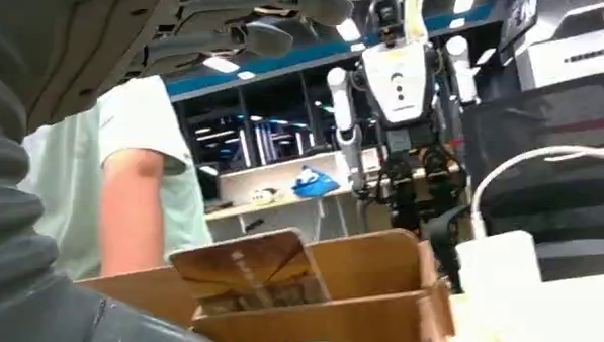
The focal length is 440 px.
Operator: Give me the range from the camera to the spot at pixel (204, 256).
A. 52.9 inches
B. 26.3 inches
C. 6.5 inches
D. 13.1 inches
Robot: C
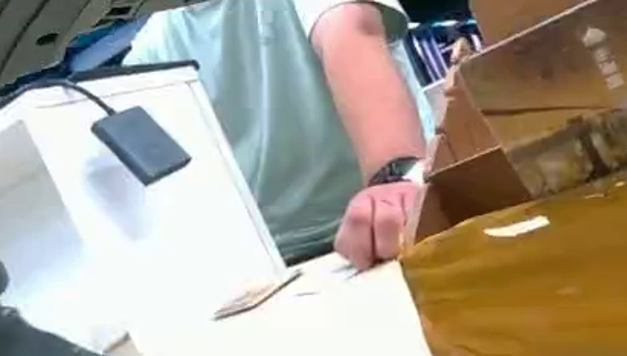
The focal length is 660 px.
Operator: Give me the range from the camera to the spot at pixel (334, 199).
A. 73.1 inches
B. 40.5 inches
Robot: B
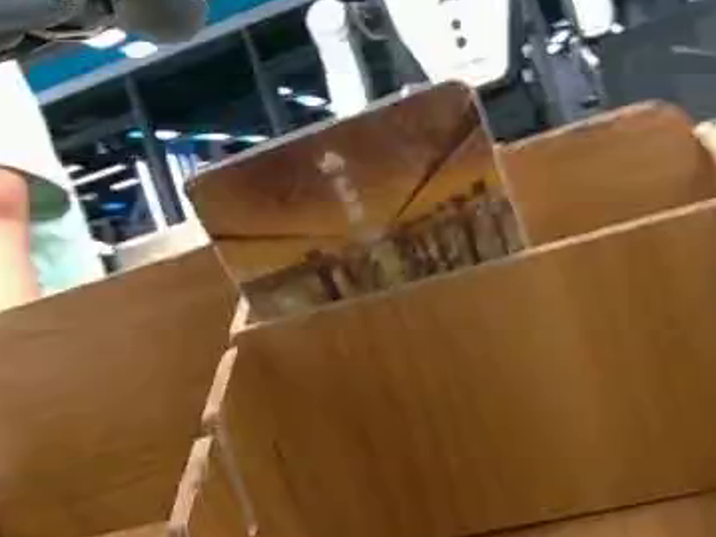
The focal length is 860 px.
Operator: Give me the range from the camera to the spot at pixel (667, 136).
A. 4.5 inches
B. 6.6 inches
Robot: B
